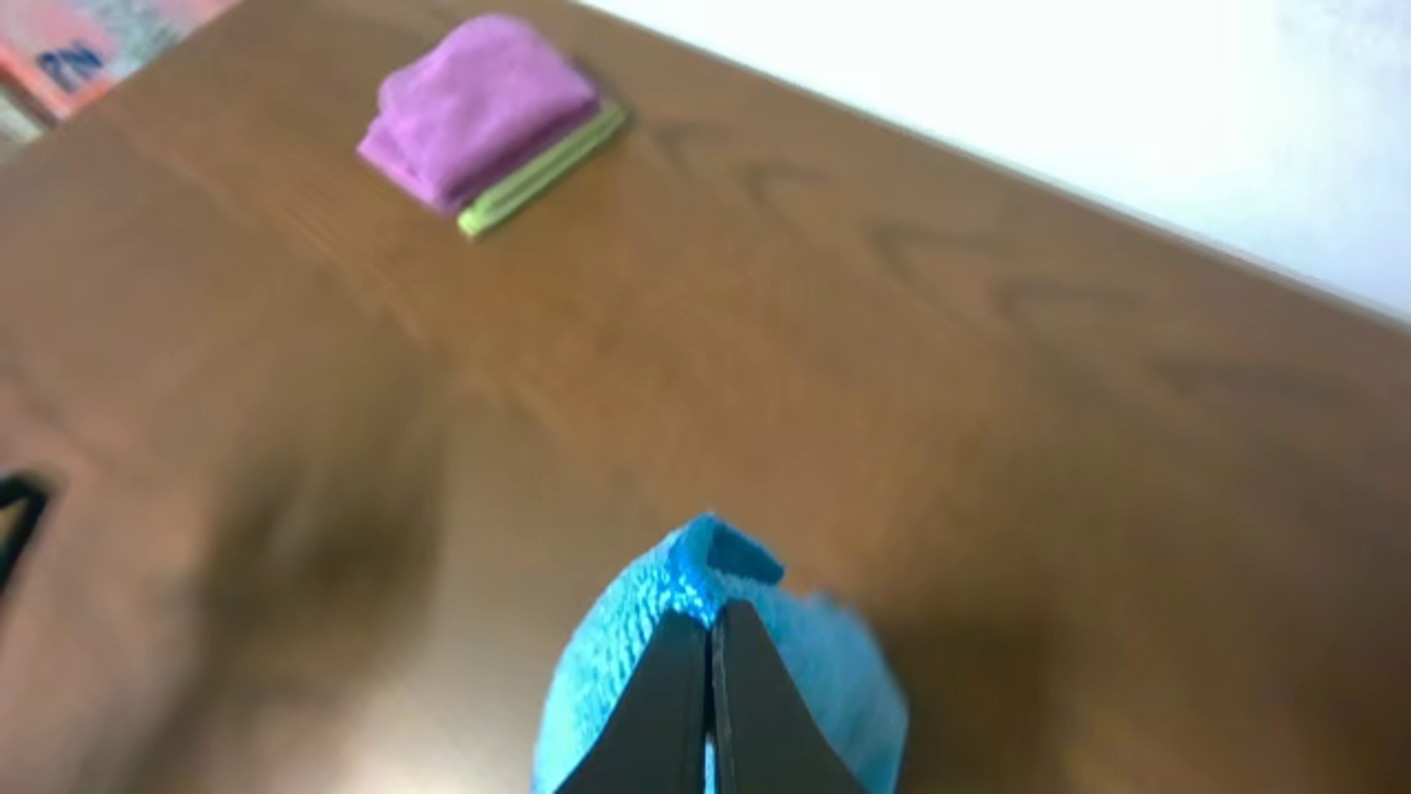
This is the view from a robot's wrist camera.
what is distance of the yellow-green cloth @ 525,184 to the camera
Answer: 52.7 cm
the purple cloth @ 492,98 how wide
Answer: 15.3 cm
